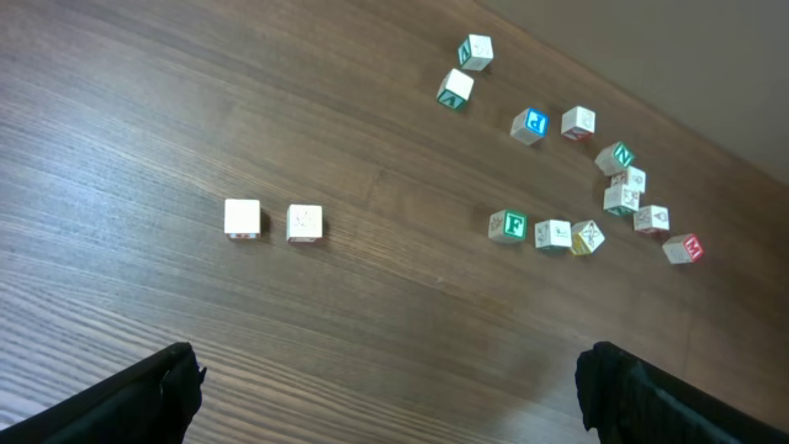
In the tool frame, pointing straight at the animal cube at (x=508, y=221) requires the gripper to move down.
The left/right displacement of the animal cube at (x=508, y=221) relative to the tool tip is 125 mm to the right.
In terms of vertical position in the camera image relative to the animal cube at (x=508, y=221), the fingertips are further down.
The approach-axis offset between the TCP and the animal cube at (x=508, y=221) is 332 mm.
